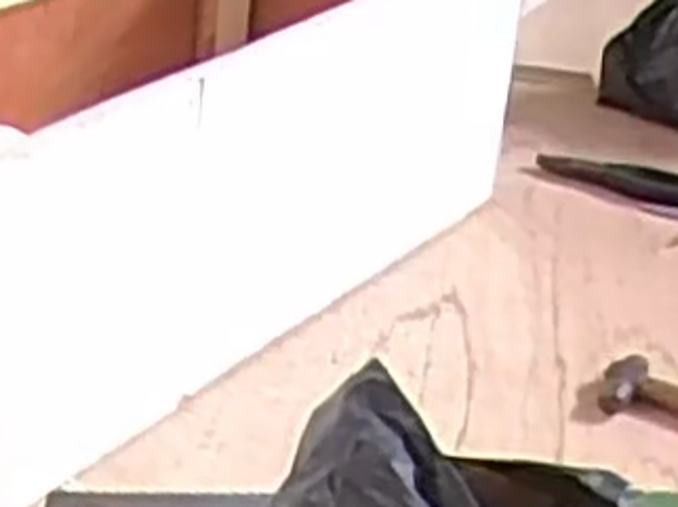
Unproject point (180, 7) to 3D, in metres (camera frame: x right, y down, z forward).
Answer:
(-0.135, -0.211, 1.163)

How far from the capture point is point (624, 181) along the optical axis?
1.179 metres

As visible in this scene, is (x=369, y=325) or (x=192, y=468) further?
(x=369, y=325)

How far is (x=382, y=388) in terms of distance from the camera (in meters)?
0.630

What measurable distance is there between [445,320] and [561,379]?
0.316ft

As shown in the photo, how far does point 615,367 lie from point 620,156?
317mm

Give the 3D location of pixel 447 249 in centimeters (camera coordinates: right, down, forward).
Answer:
(8.4, -0.3, 108.5)

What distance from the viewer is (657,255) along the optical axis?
1117 millimetres

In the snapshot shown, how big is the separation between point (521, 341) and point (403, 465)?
0.392 m

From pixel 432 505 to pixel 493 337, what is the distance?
0.406 metres

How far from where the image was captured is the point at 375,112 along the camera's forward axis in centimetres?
106.7

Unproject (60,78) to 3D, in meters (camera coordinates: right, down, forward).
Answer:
(-0.219, -0.138, 1.063)

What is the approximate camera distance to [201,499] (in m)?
0.800

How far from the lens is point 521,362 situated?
93.3 cm

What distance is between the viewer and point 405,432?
0.610 metres

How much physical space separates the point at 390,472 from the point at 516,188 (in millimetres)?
654

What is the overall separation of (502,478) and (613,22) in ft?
3.925

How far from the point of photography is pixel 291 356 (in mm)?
930

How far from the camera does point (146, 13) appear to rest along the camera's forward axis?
110.2 centimetres
